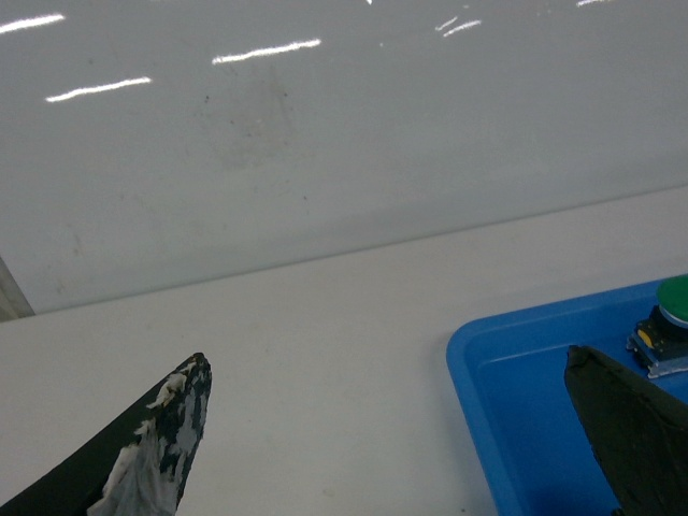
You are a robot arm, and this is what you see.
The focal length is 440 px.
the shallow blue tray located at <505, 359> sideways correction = 11.5 cm to the right
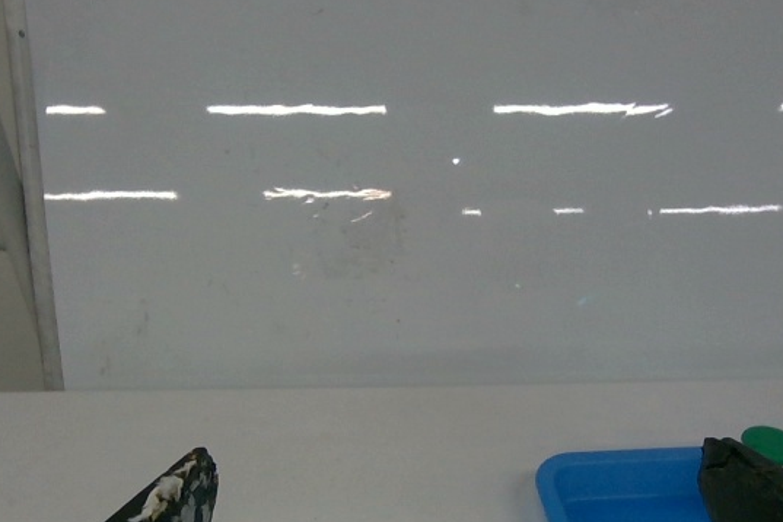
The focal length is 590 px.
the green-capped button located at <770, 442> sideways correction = 23.8 cm to the right
